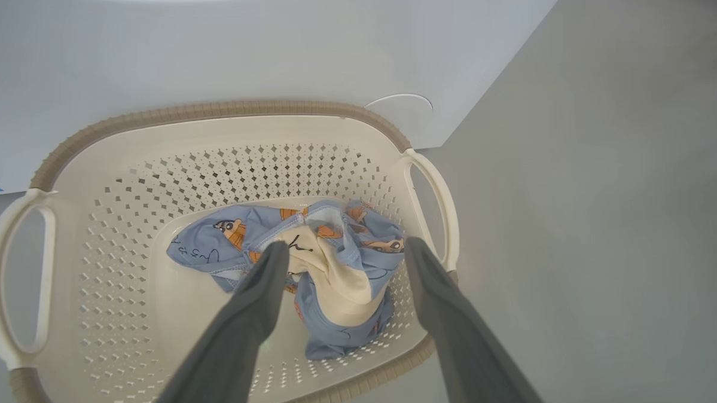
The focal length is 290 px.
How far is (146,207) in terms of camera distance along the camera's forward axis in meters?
0.279

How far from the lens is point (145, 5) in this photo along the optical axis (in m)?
0.164

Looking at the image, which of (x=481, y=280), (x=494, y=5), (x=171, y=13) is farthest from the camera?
(x=481, y=280)

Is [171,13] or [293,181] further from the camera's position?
[293,181]

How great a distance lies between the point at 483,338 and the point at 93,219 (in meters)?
0.283

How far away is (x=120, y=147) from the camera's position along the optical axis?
224mm

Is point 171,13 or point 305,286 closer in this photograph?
point 171,13

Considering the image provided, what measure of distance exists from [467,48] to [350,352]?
284 mm

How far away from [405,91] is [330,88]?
3.09 inches

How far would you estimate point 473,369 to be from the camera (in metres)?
0.063

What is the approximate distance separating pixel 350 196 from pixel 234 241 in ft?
0.450

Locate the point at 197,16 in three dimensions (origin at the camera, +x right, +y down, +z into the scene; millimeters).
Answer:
(-100, -115, 177)

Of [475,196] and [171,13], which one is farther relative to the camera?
[475,196]

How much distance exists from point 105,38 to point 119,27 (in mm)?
12

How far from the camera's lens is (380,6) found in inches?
7.89

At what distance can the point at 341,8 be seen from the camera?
0.195 m

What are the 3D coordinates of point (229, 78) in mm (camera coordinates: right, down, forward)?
(-99, -95, 223)

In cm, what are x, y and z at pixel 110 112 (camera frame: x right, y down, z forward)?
(-19.3, -7.0, 22.1)

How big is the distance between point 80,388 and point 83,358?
2.1cm

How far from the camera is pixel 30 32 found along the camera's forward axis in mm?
154

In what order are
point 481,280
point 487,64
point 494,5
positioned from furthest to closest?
point 481,280 → point 487,64 → point 494,5

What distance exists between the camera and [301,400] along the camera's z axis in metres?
0.183

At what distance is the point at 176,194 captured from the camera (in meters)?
0.295
